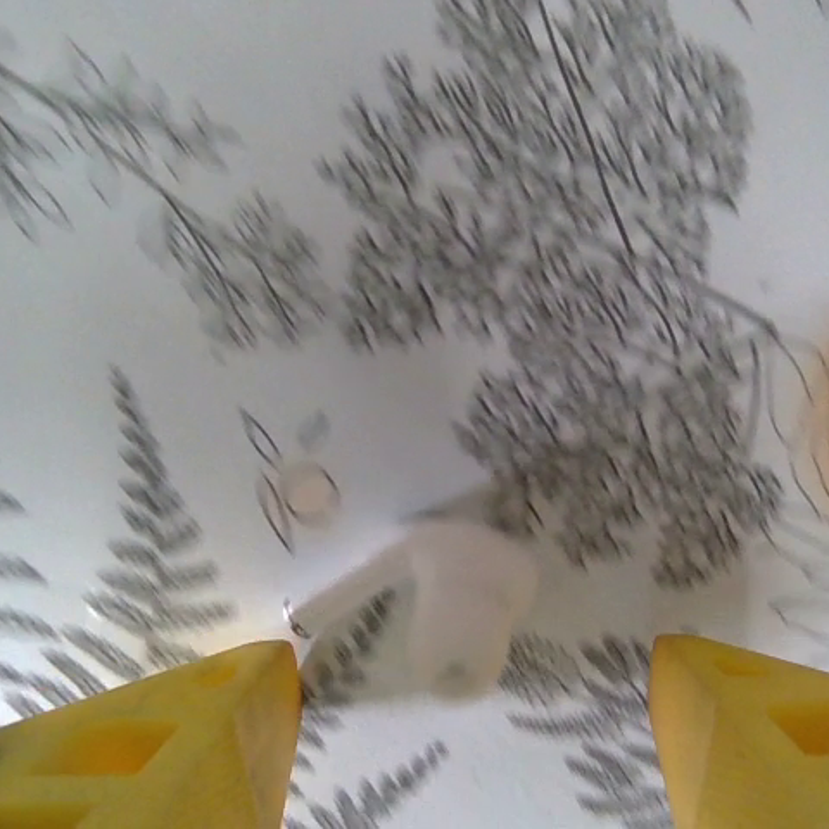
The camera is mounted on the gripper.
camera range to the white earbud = 9.5 cm
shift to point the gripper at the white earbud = 0.0 cm left, then 1.0 cm up
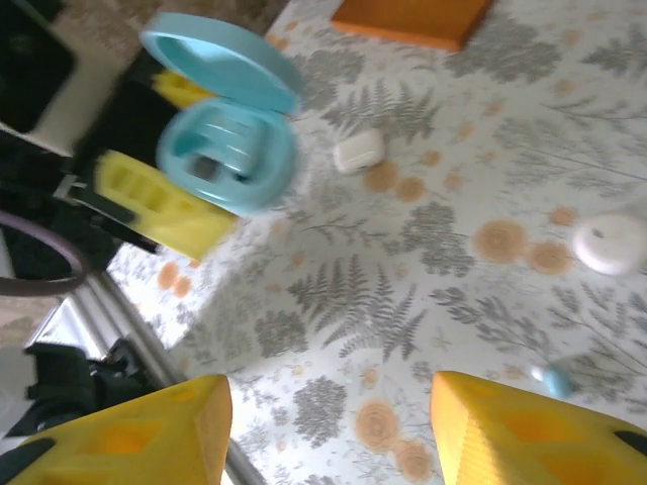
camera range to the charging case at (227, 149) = 14.0 cm
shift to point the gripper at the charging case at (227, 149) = 3.6 cm left, then 4.2 cm up
